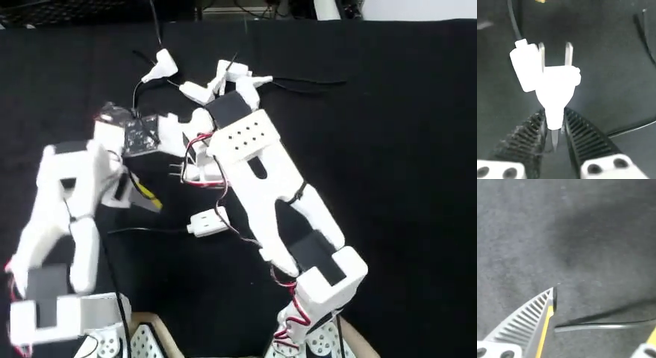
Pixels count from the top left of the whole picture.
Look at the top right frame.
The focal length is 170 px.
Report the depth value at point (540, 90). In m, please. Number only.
0.110
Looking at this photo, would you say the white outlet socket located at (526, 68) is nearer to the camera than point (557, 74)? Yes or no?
No
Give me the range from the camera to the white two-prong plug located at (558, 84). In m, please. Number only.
0.106
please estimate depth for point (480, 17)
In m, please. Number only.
0.180
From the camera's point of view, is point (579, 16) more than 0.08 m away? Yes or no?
Yes
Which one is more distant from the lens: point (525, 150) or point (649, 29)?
point (649, 29)
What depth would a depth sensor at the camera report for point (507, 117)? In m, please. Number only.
0.232
